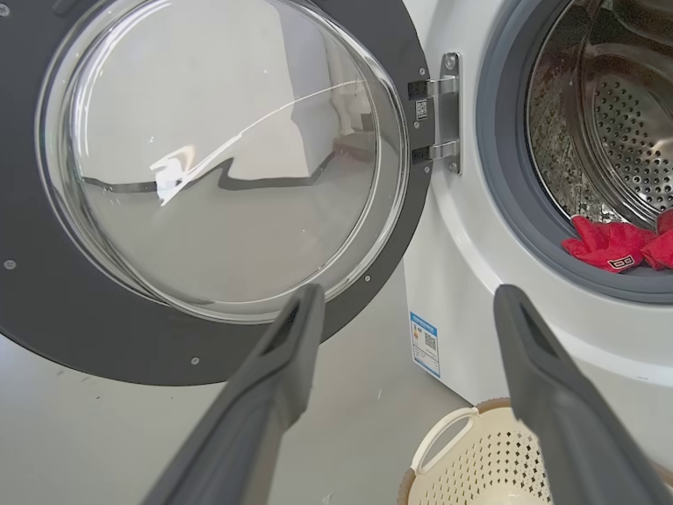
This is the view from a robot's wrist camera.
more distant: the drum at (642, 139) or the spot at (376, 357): The spot at (376, 357).
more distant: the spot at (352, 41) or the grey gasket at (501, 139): The grey gasket at (501, 139).
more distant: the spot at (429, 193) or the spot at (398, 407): The spot at (398, 407).
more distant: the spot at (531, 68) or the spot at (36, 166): The spot at (531, 68).
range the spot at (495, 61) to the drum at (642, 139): 39.4cm.
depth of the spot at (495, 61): 43.9cm.
